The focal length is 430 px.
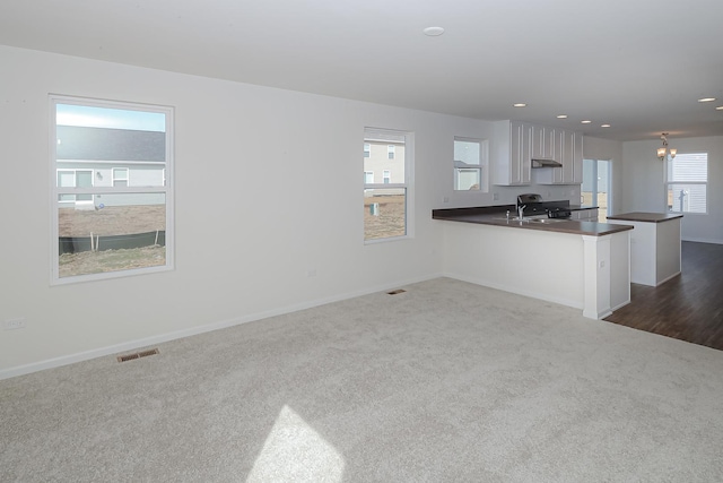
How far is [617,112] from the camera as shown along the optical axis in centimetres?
582

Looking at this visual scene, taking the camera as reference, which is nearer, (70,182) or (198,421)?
(198,421)

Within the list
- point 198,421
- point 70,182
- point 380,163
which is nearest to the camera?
point 198,421

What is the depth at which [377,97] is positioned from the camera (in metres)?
4.72

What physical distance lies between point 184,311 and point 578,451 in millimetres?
3202

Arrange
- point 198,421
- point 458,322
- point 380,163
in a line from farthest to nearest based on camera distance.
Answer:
point 380,163, point 458,322, point 198,421

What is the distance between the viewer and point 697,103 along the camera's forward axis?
5211 mm

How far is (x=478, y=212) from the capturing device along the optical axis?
645 centimetres

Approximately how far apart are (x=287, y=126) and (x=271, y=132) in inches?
7.8

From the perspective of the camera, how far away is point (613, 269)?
446cm

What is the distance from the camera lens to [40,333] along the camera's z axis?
10.4 ft

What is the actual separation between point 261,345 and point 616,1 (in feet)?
11.1

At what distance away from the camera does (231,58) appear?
3256 mm

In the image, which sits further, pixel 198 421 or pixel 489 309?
pixel 489 309

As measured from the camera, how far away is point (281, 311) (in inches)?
175

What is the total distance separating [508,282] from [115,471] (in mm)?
4470

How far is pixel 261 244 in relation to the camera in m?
4.25

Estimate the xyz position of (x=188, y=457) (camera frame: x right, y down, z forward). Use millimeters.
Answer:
(-857, 1066, 2100)

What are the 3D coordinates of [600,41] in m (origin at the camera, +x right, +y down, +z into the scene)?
(1.65, -1.38, 2.94)

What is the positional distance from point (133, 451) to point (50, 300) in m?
1.70

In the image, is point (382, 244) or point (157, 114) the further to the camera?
point (382, 244)

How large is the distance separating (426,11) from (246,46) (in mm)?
1313

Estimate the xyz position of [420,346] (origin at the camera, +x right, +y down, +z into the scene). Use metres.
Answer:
(0.49, 0.87, 3.51)
